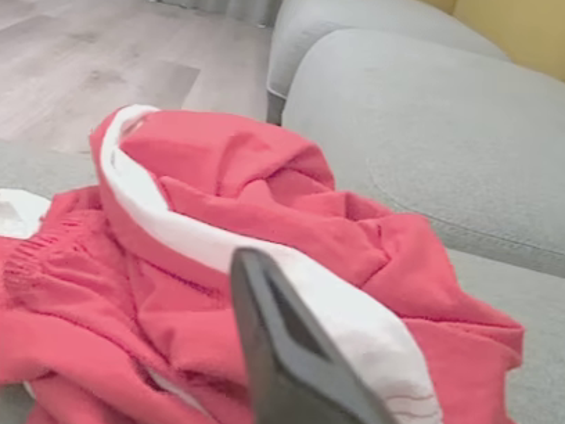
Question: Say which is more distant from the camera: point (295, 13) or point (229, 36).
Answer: point (229, 36)

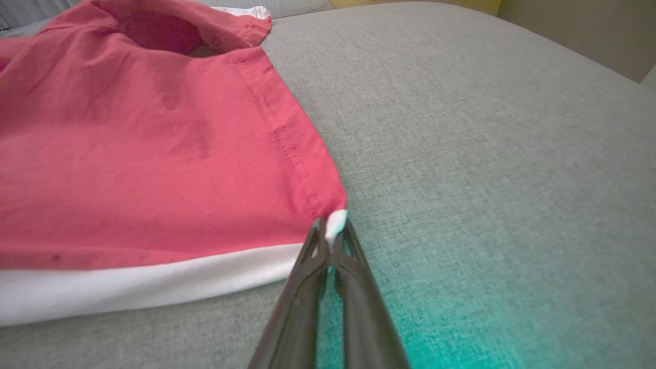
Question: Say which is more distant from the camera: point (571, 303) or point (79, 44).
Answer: point (79, 44)

